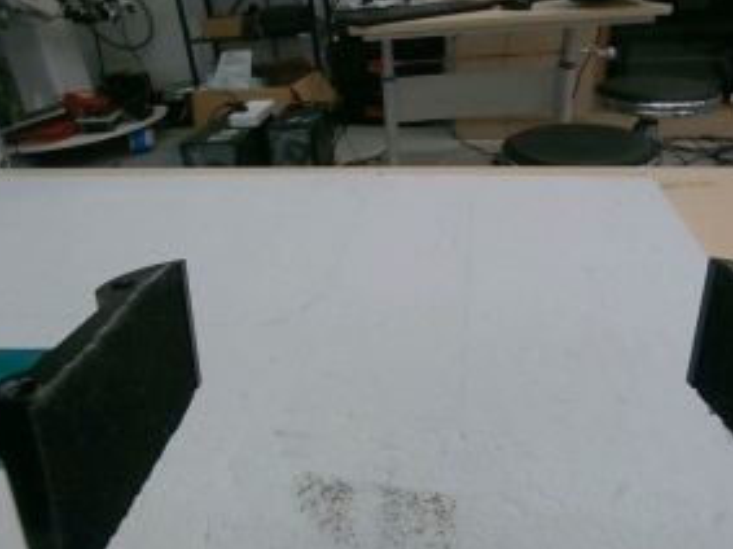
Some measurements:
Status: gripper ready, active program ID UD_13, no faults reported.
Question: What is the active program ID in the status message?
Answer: UD_13

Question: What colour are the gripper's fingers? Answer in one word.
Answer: Black

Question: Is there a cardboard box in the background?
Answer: Yes, there is

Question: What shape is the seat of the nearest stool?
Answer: Round and flat

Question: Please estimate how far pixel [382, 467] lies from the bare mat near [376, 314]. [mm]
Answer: ~91 mm

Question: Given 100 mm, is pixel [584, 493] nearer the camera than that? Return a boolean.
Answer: false

